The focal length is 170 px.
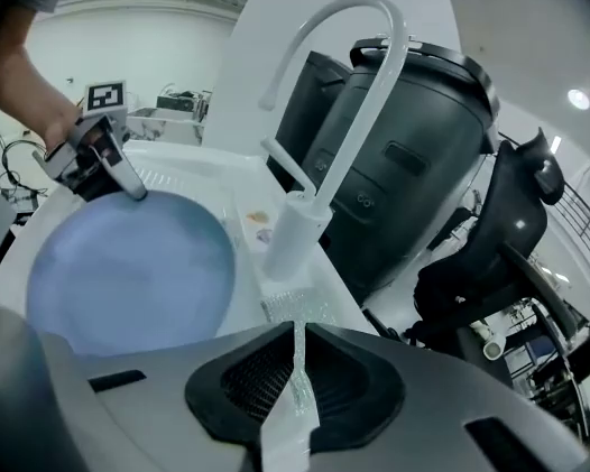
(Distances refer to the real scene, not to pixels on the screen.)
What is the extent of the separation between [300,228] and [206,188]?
360mm

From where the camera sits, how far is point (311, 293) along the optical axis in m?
0.21

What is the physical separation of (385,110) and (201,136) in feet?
2.50

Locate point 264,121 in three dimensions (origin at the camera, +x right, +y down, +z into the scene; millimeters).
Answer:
(-104, -384, 505)

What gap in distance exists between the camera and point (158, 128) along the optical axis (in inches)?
22.29

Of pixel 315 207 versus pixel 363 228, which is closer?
pixel 315 207

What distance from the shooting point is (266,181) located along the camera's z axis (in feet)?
1.40

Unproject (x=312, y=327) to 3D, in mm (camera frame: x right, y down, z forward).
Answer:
(10, 55, 93)

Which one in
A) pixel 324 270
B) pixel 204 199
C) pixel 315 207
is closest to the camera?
pixel 315 207

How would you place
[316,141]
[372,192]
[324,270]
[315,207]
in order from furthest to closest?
[316,141] > [372,192] > [324,270] > [315,207]

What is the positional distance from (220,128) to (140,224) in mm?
434

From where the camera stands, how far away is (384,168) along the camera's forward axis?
0.42 metres

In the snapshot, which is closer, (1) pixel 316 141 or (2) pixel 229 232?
(2) pixel 229 232

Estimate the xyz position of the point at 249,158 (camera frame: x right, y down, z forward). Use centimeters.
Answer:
(-14.7, -25.1, 51.3)

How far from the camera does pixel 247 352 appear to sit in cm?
6.8

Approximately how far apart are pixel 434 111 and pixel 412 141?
10.5 cm

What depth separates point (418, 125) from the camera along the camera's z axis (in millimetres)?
334

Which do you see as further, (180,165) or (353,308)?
(180,165)

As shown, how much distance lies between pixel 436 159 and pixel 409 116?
0.457 feet

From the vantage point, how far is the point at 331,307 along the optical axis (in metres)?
0.20

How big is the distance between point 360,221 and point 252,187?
32.8 centimetres

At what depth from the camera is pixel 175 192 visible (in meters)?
0.34

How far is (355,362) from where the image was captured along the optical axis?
0.200 feet
